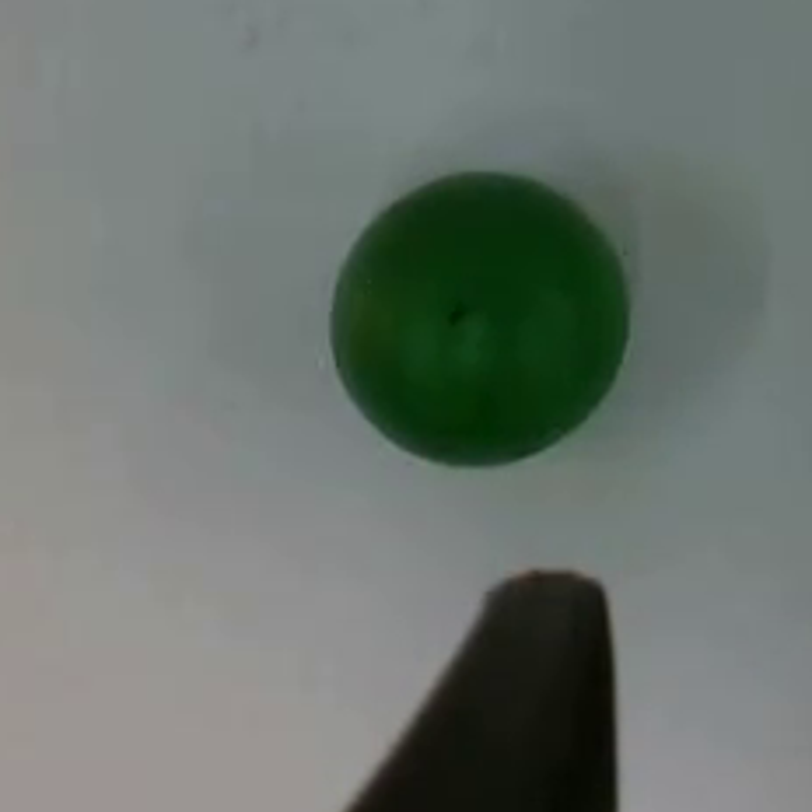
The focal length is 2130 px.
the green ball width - 4.4 centimetres
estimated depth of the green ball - 30.9 centimetres
